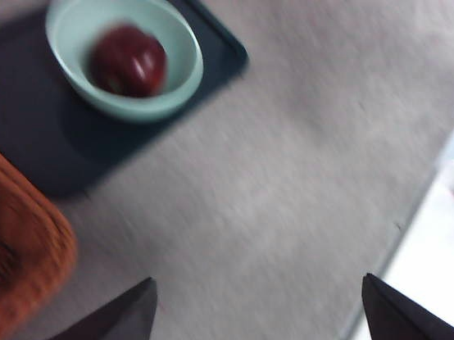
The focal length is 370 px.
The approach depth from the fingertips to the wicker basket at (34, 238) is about 0.119 m.
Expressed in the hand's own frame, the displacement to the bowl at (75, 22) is 0.165 m left, 0.100 m up and 0.258 m forward.
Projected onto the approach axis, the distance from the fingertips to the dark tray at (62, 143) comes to 0.215 m.
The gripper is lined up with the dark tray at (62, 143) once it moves 0.173 m left and 0.001 m up.
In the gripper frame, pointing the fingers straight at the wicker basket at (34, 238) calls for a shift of 0.152 m left and 0.042 m down.
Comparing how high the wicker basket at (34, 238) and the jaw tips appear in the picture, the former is higher.
